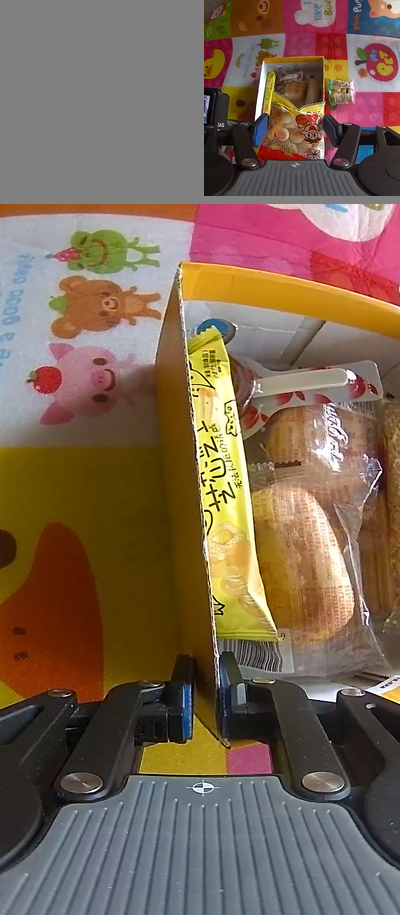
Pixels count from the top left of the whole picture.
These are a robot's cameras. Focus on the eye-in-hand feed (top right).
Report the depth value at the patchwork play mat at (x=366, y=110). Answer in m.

About 0.388 m

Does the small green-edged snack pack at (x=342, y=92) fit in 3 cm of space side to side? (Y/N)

N

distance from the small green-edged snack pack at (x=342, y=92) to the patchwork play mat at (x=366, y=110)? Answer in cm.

About 8.6 cm

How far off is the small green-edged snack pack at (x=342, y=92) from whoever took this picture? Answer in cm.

About 40.5 cm

